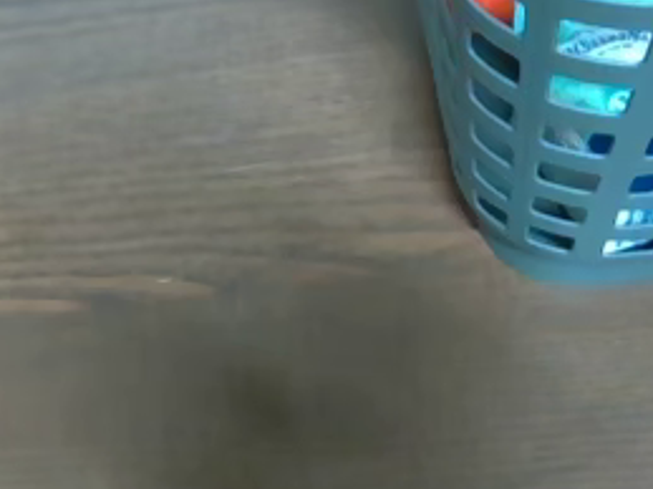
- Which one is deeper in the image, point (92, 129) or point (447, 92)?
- point (92, 129)
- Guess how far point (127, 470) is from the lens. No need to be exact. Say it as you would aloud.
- three hundred thirty-seven millimetres
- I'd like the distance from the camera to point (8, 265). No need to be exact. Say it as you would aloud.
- three hundred ninety-five millimetres
